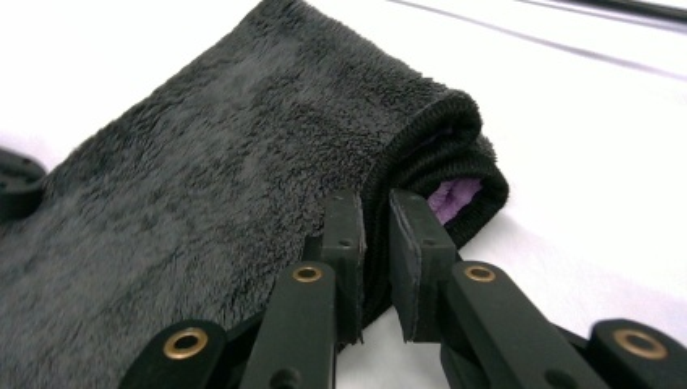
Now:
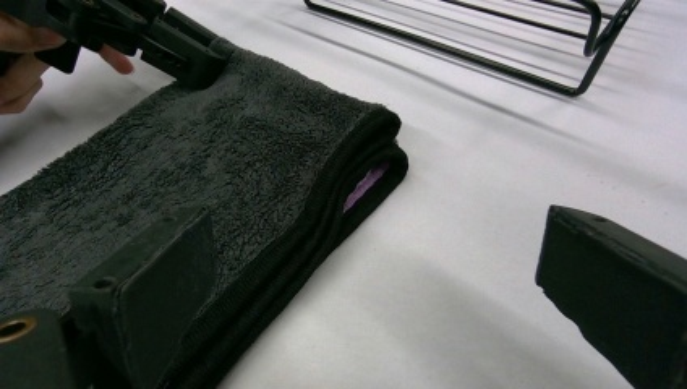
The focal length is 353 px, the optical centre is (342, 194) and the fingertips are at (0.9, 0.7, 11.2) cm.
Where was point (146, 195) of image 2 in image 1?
[174, 196]
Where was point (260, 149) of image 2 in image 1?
[308, 153]
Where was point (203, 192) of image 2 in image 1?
[235, 202]
